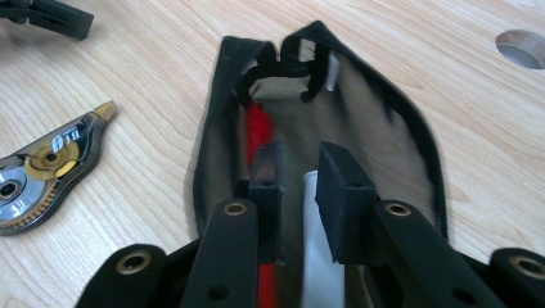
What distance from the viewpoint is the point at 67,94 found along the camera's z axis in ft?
0.708

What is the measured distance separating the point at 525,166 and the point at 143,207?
250 mm

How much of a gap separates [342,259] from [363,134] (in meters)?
0.131

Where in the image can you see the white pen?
(316, 257)

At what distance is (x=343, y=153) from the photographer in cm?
9.6

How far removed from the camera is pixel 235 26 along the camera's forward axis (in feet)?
0.834

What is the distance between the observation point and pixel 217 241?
2.39 inches

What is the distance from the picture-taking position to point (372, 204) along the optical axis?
7.6 centimetres

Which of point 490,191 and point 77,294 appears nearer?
point 77,294

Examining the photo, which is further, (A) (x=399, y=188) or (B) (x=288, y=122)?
(B) (x=288, y=122)

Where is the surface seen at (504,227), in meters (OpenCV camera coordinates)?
(0.139, 0.044, 0.166)

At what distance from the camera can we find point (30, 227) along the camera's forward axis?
0.163 metres

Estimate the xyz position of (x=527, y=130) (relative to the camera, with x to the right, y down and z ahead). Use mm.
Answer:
(183, -17, 199)

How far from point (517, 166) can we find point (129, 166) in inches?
10.19

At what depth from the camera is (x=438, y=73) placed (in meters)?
0.226

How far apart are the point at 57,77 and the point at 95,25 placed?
0.218 feet

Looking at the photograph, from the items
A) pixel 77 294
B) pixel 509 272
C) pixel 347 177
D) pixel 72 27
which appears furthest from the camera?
pixel 72 27

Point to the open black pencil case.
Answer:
(391, 128)

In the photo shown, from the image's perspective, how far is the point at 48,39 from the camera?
0.809ft
